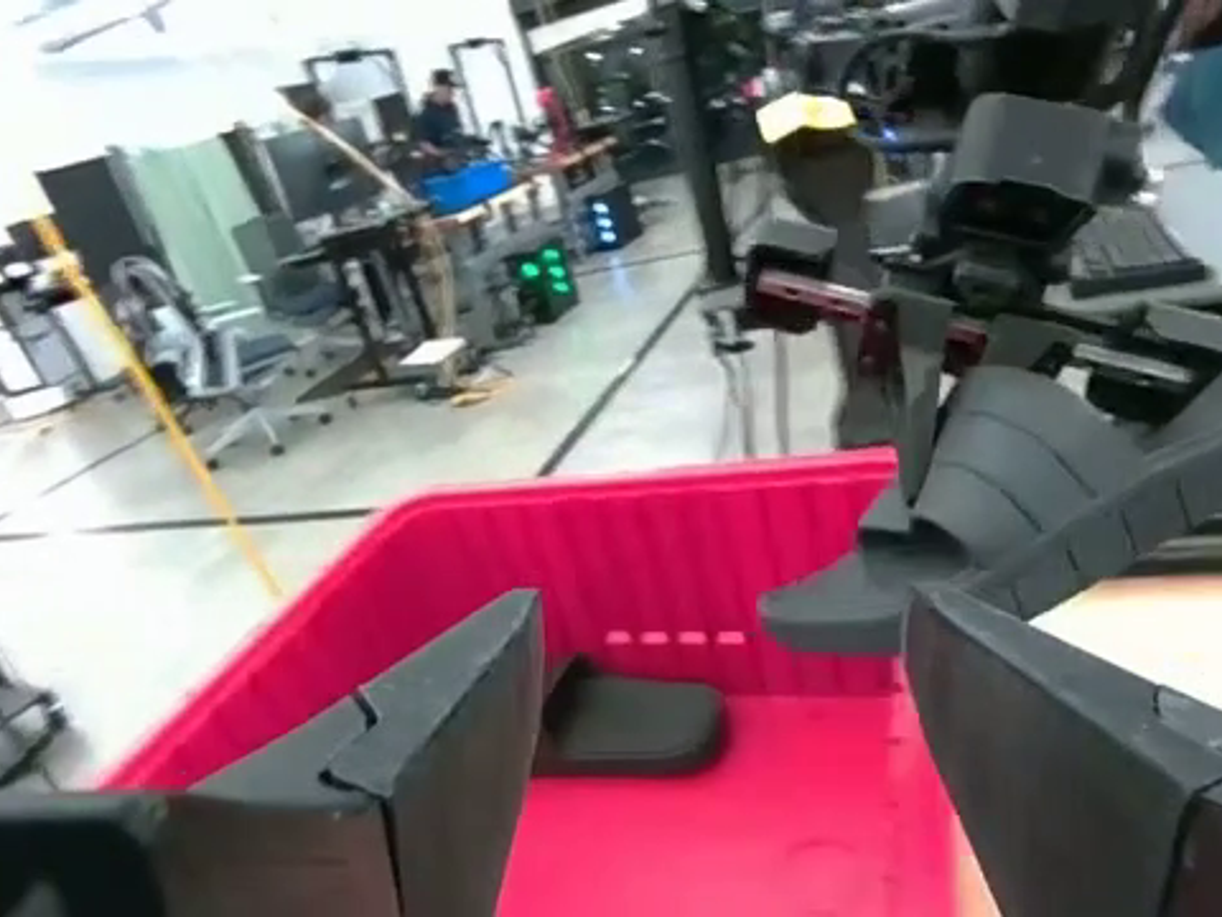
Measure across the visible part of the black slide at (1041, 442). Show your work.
True size ≈ 8.2 cm
Opposite edges: (1002, 367), (1110, 575)
Size in the image = √((1110 − 1002)² + (575 − 367)²) = 234 px
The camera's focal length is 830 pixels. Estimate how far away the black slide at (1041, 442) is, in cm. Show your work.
Distance = focal length × true size ÷ size in the image = 830 × 8.2 ÷ 234 = 29.1 cm
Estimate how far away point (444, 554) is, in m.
0.689
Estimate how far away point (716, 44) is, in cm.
118.3
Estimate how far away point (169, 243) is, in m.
4.984
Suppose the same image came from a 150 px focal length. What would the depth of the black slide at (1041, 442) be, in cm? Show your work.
Distance = focal length × true size ÷ size in the image = 150 × 8.2 ÷ 234 = 5.3 cm
